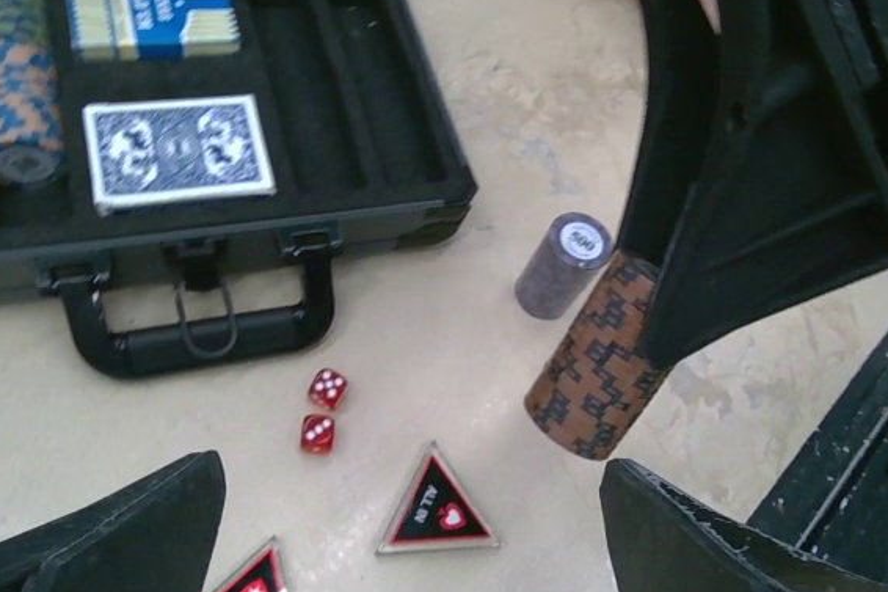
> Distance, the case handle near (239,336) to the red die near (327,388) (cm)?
5.6 cm
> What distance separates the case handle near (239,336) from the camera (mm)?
372 mm
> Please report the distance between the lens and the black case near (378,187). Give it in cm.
39.5 cm
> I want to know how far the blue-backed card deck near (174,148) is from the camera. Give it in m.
0.366 m
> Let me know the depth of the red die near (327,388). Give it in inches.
14.9 in
